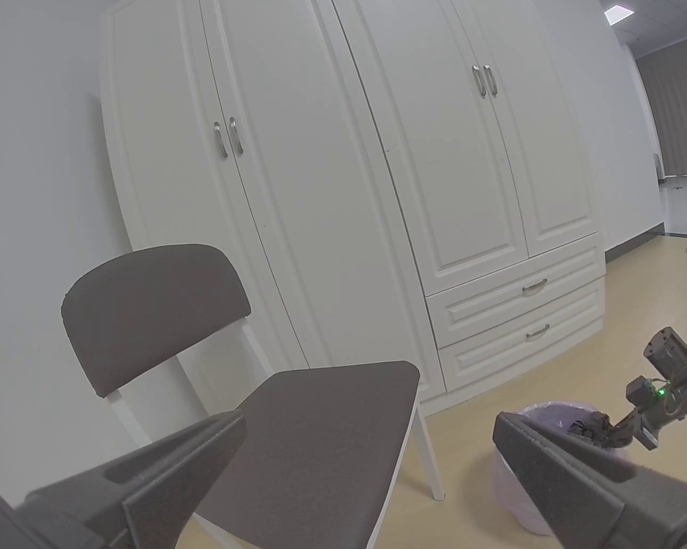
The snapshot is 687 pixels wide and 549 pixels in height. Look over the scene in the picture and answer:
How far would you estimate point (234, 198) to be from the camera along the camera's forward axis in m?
0.732

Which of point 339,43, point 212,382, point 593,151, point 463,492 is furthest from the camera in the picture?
point 593,151

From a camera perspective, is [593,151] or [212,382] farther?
[593,151]

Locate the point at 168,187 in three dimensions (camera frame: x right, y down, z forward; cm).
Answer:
(-50.3, -25.1, 71.2)

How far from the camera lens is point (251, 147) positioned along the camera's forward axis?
712 millimetres

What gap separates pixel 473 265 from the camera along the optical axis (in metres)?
0.807

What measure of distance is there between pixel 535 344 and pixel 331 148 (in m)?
0.973

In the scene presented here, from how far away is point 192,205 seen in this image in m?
0.726

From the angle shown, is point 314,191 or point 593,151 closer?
point 314,191

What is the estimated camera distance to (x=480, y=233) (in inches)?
31.20

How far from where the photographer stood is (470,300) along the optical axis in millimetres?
822

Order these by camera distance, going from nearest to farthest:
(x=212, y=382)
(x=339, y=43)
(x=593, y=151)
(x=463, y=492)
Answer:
(x=463, y=492) → (x=339, y=43) → (x=212, y=382) → (x=593, y=151)

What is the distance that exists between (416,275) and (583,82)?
1.871m

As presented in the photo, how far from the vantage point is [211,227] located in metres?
0.741

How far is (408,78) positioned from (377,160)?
0.278 meters

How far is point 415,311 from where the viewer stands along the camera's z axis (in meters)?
0.819

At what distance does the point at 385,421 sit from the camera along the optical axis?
37.4 cm

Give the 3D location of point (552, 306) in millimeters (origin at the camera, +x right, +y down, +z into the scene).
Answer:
(764, 117, 851)

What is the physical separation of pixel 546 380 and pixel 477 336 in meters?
0.338

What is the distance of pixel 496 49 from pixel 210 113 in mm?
926

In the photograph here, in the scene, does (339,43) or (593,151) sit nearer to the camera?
(339,43)

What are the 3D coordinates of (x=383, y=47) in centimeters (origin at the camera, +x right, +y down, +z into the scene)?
(10.5, -67.5, 67.9)

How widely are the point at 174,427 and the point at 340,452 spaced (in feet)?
2.890
